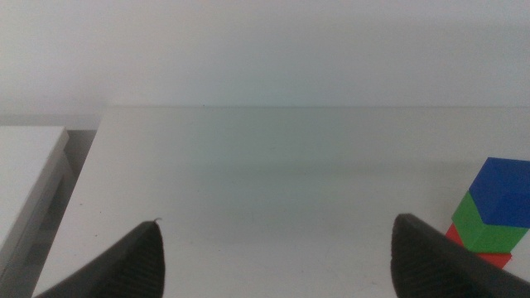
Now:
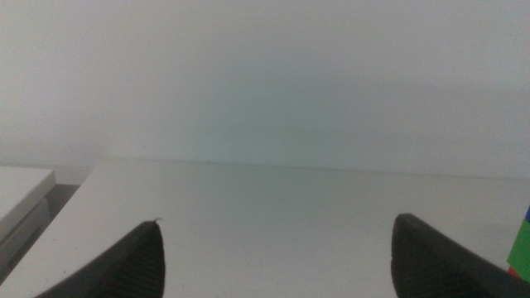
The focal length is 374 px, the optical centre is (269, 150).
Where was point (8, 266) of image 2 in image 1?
[47, 221]
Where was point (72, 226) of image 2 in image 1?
[94, 187]
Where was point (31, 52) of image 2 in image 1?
[17, 16]
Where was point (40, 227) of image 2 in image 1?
[65, 180]
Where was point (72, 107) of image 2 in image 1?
[68, 64]
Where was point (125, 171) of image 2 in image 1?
[129, 122]
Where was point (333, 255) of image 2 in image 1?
[317, 201]
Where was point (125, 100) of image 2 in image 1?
[117, 55]
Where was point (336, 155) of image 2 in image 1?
[325, 92]
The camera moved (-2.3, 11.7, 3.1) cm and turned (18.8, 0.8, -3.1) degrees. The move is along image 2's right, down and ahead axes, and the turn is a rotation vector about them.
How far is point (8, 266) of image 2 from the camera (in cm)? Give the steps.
Same point in image 1: (47, 221)
Lens distortion: small
With the camera's turn undone = (47, 221) rotated by (-18.8, -0.8, 3.1) degrees = (4, 348)
Disparity in y = 348 - 266 = 82 px
Pixels from centre = 348 - 150 = 198 px
Depth = (focal length * move down - pixels from centre * move ahead) / disparity = (374 * 11.7 - 198 * 3.1) / 82 = (4375.8 - 613.8) / 82 = 3762 / 82 = 45.9 cm
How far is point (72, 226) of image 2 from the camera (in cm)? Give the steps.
Same point in image 1: (94, 187)
Lens distortion: small
With the camera's turn undone = (94, 187) rotated by (-18.8, -0.8, 3.1) degrees = (66, 310)
Disparity in y = 310 - 226 = 84 px
Pixels from centre = 310 - 150 = 160 px
Depth = (focal length * move down - pixels from centre * move ahead) / disparity = (374 * 11.7 - 160 * 3.1) / 84 = (4375.8 - 496) / 84 = 3879.8 / 84 = 46.2 cm
